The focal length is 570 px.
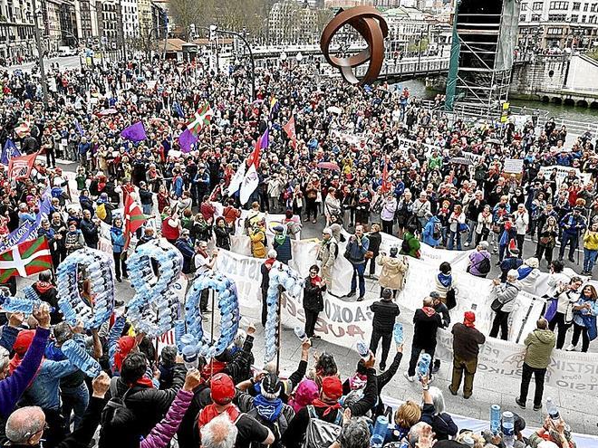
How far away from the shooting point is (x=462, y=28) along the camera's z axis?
3594cm

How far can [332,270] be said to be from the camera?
1022cm

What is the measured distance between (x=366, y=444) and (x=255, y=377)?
1.64 meters

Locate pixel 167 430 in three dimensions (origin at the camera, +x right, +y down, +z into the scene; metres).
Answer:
(-1.01, 1.58, 4.37)

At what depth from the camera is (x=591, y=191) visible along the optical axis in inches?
551

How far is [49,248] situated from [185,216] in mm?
2462

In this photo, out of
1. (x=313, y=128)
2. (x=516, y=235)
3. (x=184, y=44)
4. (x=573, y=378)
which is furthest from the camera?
(x=184, y=44)

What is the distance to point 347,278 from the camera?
10.3 meters

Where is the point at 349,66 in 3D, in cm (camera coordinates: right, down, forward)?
(209, -657, 2393)

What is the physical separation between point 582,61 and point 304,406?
64.2m

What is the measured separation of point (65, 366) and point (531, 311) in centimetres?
632

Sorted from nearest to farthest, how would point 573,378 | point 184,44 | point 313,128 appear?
point 573,378
point 313,128
point 184,44

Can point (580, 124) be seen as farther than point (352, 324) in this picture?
Yes

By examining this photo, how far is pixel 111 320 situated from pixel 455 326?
4449 mm

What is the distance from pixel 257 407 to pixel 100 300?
3477 mm

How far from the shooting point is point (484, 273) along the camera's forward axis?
985 cm

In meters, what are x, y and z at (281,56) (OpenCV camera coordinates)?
(-1.87, -17.75, 60.73)

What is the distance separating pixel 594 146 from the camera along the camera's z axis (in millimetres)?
22282

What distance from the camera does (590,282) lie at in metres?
8.57

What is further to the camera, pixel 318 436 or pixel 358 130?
pixel 358 130

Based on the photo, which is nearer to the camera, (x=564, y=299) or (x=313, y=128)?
(x=564, y=299)

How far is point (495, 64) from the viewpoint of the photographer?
35.5 m

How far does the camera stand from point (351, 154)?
17.4 m
